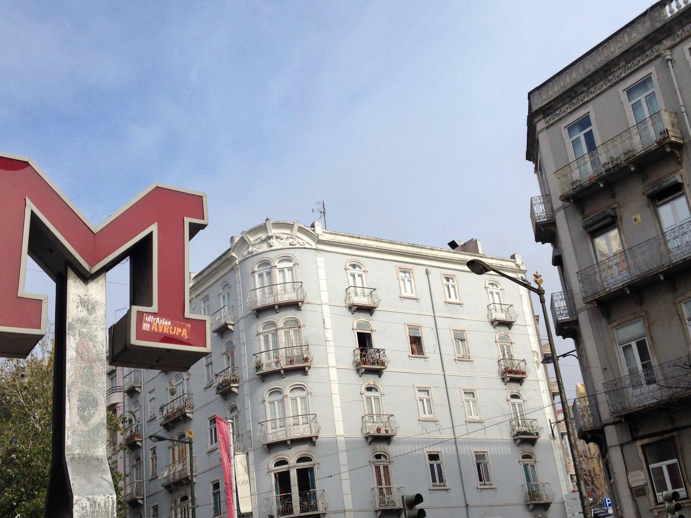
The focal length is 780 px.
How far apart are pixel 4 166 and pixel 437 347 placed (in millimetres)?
35345

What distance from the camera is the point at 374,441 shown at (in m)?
40.4

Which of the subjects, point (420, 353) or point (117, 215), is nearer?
point (117, 215)

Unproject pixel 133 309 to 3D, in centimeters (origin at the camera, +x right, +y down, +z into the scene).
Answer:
(-323, 77, 1187)

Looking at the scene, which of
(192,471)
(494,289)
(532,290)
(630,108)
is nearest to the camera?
(532,290)

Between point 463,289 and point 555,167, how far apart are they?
67.6 ft

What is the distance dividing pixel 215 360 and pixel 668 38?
29.0 metres

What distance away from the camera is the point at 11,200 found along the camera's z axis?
11.6 m

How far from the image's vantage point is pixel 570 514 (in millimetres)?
22061

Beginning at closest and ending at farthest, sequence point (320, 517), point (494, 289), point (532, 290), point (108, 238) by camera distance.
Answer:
point (108, 238)
point (532, 290)
point (320, 517)
point (494, 289)

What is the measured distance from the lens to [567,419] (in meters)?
21.6

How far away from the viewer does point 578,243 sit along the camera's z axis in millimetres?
26748

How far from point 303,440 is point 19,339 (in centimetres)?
2893

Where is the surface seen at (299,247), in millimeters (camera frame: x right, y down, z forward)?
(-2523, -648, 42656)

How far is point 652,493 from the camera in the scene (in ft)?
76.7

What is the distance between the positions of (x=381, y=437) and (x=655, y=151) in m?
21.7

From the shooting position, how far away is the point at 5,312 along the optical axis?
1099cm

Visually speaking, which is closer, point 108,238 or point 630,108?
point 108,238

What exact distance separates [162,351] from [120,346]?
63cm

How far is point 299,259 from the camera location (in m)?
42.3

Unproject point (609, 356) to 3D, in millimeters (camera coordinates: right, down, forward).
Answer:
(8485, 3125, 25317)

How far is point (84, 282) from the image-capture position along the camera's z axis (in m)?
12.1
